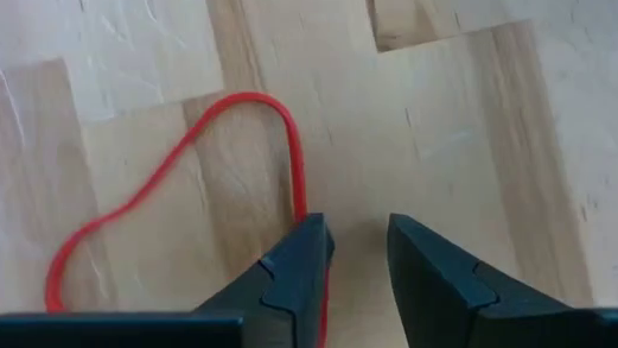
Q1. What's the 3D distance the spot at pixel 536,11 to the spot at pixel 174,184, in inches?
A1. They're about 4 in apart.

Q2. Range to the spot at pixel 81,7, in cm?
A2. 9 cm or so.

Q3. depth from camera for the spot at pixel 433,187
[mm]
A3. The camera is 93 mm from the spot at pixel 433,187.

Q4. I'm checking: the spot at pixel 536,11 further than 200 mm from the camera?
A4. no

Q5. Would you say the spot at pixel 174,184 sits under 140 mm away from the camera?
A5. yes

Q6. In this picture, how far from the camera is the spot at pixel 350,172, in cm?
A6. Depth: 9 cm.

